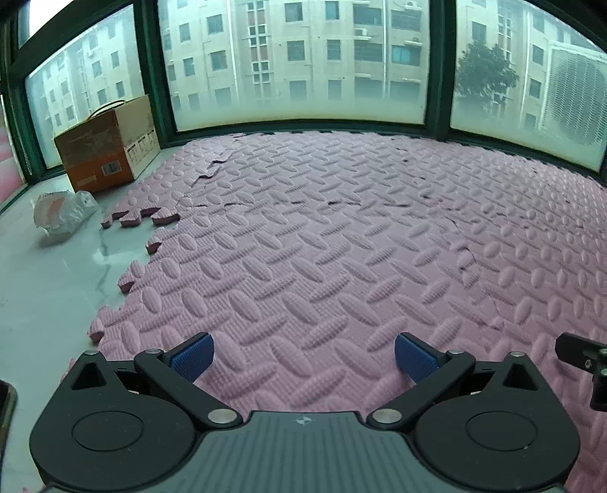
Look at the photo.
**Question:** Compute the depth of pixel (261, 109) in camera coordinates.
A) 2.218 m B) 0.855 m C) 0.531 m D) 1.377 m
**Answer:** C

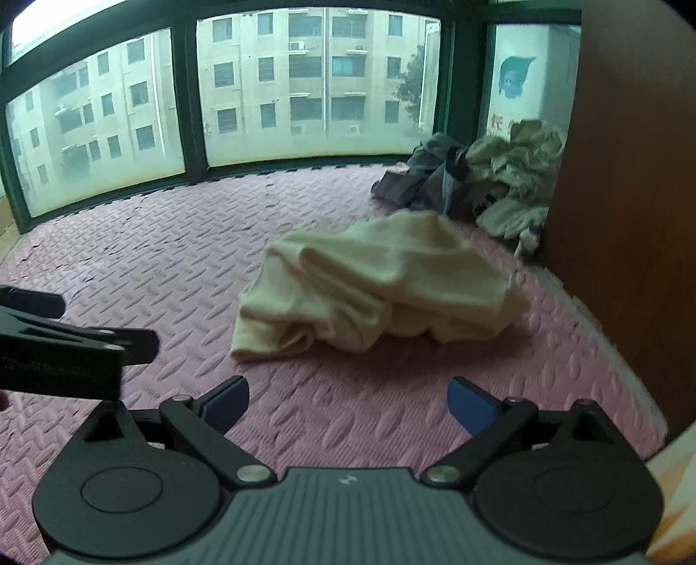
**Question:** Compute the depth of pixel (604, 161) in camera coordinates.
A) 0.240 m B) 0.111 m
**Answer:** A

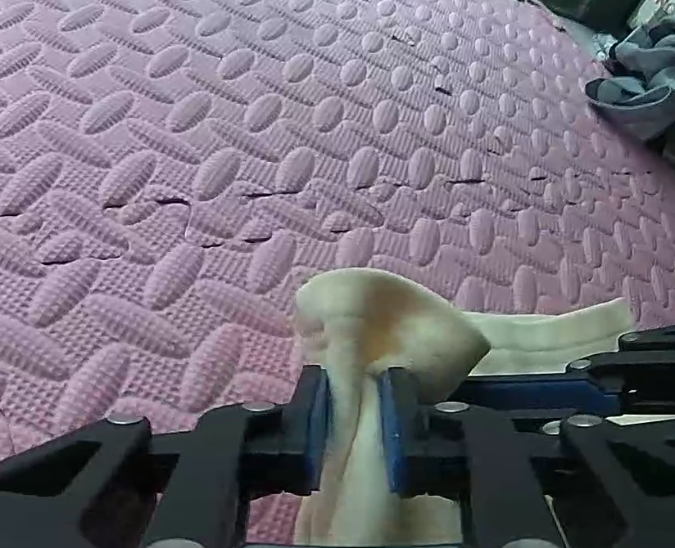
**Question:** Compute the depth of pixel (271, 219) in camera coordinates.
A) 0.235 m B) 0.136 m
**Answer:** A

